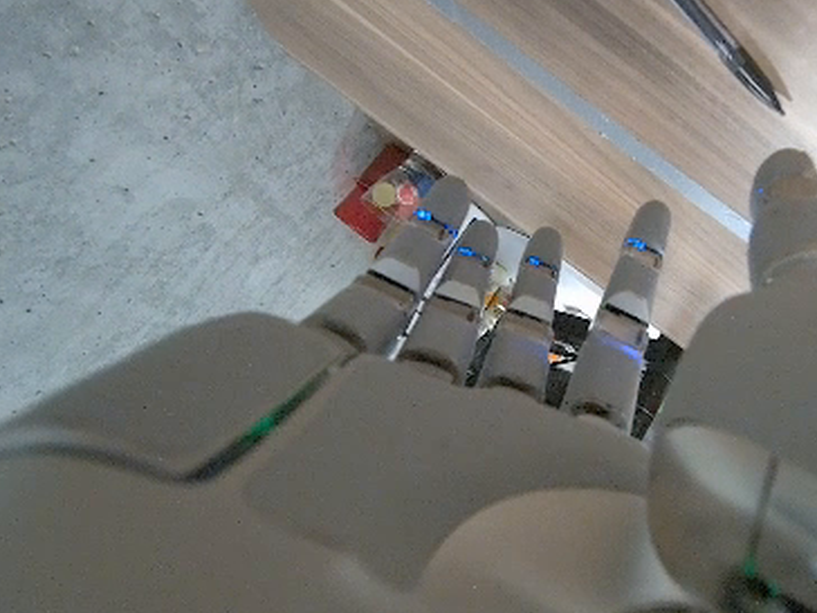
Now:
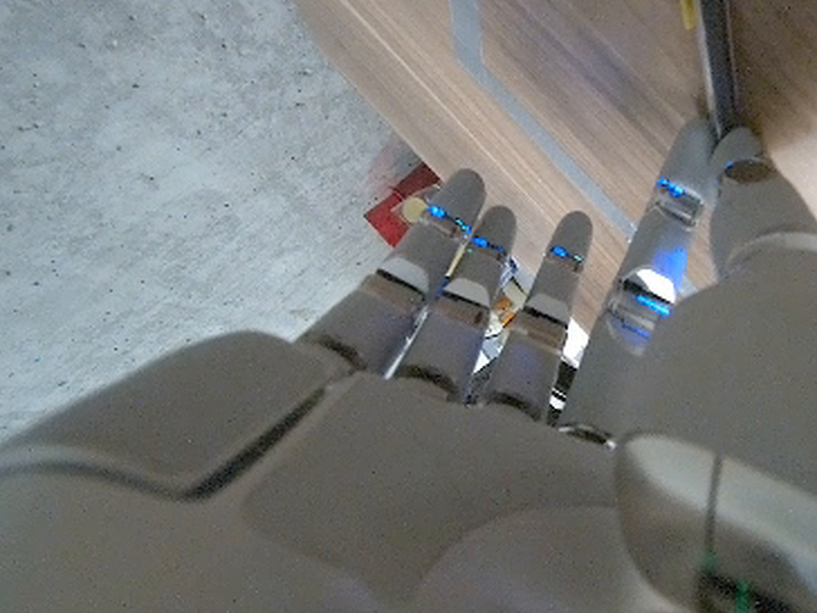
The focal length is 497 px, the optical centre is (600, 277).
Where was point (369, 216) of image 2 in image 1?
[338, 211]
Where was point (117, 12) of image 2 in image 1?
[76, 17]
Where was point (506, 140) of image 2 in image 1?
[476, 71]
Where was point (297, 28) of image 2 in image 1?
[246, 20]
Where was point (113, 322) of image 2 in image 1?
[105, 346]
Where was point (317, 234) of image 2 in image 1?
[289, 238]
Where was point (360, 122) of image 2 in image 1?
[316, 115]
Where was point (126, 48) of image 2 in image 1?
[88, 54]
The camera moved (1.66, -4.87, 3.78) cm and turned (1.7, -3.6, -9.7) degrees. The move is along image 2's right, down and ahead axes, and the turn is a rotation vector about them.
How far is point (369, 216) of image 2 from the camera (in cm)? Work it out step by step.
Same point in image 1: (338, 211)
Lens distortion: small
With the camera's turn undone = (338, 211) rotated by (-1.7, 3.6, 9.7) degrees = (391, 189)
Parallax in y = 189 − 216 = -27 px
Pixels from centre = 189 − 277 = -88 px
Depth = (focal length × move down − pixels from centre × move ahead) ÷ parallax = (497 × (-4.87) − (-88) × 3.78) ÷ (-27) = (-2420.39 − (-332.64)) ÷ (-27) = -2087.75 ÷ (-27) = 77.3 cm
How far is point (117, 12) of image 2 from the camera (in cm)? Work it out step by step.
Same point in image 1: (76, 17)
Lens distortion: small, but non-square pixels can throw off triangulation
Estimated depth ≈ 34.1 cm
